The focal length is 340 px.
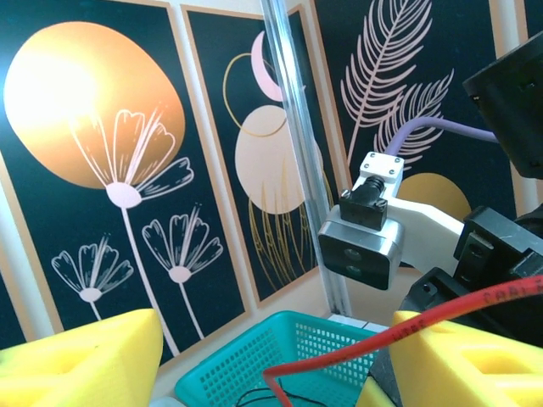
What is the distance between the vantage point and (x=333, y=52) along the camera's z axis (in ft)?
2.355

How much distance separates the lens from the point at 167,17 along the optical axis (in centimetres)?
61.0

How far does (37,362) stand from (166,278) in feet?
1.788

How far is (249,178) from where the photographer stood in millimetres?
725

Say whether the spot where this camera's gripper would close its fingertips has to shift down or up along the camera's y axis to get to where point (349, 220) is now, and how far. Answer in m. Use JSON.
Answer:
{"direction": "up", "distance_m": 0.026}

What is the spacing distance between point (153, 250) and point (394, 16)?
23.83 inches

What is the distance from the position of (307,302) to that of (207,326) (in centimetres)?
29.0

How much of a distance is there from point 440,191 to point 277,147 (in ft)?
1.180

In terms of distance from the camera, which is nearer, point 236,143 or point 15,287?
point 15,287

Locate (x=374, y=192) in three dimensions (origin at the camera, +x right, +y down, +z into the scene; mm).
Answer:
(53, -6, 170)

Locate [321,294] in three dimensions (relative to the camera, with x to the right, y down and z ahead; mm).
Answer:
(135, 232, 872)

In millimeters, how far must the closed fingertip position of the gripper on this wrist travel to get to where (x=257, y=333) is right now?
577

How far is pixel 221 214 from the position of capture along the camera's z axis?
0.671m

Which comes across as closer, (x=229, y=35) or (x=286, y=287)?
(x=229, y=35)

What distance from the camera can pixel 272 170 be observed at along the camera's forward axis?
0.772 m

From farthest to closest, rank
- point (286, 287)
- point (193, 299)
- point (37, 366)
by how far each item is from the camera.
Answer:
point (286, 287) > point (193, 299) > point (37, 366)

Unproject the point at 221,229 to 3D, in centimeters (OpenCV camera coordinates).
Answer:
(-9.7, 4.8, 66.9)

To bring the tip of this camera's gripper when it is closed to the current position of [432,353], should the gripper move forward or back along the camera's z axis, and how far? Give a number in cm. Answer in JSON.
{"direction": "back", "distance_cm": 2.1}

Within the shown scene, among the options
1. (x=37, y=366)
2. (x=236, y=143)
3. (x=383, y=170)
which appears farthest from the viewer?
(x=236, y=143)

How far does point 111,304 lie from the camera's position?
52.3 centimetres

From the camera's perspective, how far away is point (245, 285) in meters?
0.705

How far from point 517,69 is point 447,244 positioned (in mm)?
81

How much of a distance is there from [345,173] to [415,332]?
2.371 ft

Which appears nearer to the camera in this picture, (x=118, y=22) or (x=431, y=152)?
(x=118, y=22)

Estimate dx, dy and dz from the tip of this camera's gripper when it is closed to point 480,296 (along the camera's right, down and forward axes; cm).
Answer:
(4.4, -1.5, -2.2)

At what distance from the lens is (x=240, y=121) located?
71.5cm

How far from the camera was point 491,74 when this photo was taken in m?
0.150
